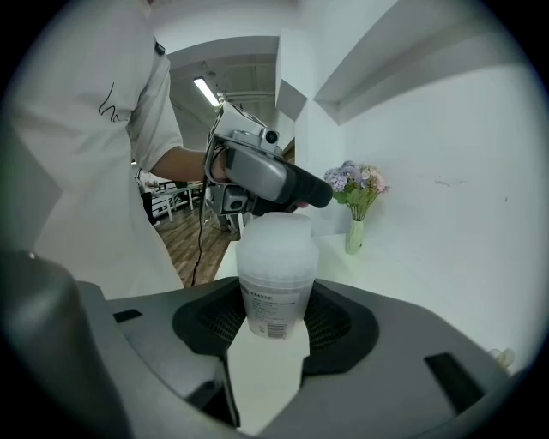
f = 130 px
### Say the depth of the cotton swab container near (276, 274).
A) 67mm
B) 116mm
A)

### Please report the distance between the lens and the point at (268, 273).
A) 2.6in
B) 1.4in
A)

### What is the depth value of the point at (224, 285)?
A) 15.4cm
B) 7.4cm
B)

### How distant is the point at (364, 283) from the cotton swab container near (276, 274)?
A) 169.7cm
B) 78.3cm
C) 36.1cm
C)

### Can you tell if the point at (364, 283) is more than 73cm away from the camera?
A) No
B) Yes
A)

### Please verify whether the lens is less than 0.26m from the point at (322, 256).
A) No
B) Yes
A)

